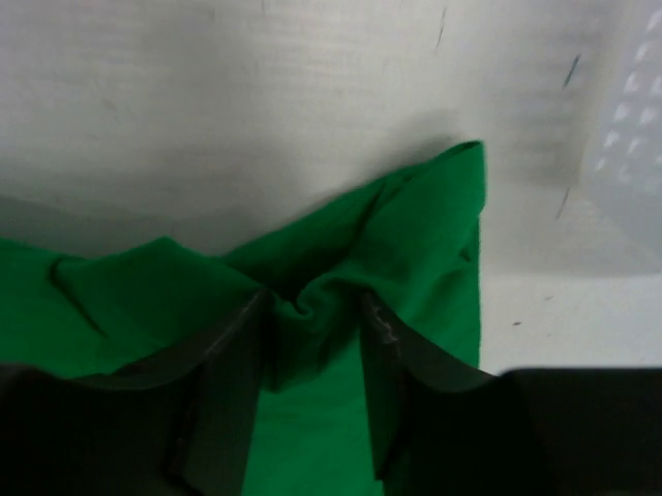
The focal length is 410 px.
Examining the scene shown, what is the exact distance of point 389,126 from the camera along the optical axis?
0.510 ft

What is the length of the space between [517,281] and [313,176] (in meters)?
0.124

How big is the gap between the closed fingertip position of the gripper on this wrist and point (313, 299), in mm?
0

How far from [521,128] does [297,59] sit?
0.100 meters

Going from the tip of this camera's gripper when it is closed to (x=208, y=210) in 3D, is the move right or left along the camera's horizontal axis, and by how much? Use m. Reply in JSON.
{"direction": "left", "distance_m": 0.040}

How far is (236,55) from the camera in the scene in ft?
0.431

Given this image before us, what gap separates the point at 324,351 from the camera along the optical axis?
0.506 feet

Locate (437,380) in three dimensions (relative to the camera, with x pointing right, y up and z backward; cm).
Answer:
(1.8, -2.2, -7.0)

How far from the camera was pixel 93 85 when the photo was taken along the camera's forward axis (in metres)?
0.124

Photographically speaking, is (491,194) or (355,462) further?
(355,462)

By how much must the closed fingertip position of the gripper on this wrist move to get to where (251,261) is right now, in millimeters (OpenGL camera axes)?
(-24, 14, -5)

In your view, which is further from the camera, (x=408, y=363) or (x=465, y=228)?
(x=465, y=228)

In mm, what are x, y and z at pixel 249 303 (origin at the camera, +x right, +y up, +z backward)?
(-26, -16, -128)

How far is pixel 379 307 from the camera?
0.128 m

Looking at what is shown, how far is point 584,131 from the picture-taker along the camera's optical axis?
180 mm

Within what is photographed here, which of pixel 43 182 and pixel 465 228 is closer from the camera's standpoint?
pixel 43 182

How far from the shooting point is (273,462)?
20.9 centimetres

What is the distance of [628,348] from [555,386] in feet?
0.957

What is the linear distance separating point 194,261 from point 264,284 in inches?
1.09

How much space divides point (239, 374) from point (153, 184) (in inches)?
3.01

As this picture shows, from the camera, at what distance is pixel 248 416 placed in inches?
4.82

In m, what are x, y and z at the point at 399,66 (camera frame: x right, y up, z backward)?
(0.025, 0.068, -0.147)

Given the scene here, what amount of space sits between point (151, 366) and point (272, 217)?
8.9 centimetres

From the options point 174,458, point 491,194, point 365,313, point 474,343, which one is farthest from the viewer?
point 474,343

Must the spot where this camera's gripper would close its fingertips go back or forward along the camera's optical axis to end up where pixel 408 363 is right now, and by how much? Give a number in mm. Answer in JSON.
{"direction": "back", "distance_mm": 66}

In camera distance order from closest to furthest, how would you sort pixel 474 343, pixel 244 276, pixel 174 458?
1. pixel 174 458
2. pixel 244 276
3. pixel 474 343

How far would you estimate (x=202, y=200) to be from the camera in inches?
5.85
